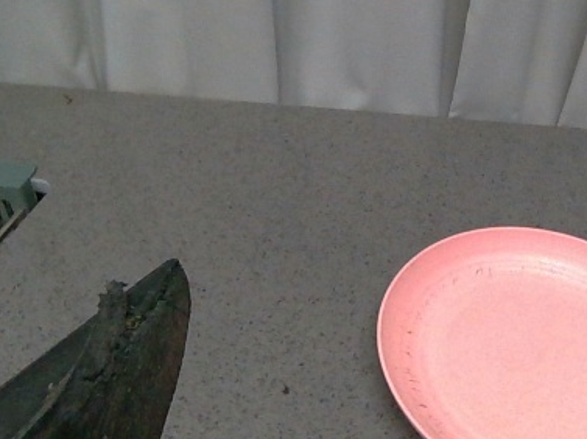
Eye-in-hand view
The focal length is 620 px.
1. Going by the picture from the wrist, should the gripper shift up or shift down to point at the plate located at (542, 360)?
To face the plate located at (542, 360) head-on, the arm should shift in its camera frame down.
2. Tell me the sideways distance I'd have to cover to line up with the plate located at (542, 360). I need it in mm.
Lining my fingers up with the plate located at (542, 360) takes a sideways move of 101 mm to the right.
3. Is the plate located at (542, 360) still farther away than 320 mm along the line the tool tip is pointing?
no
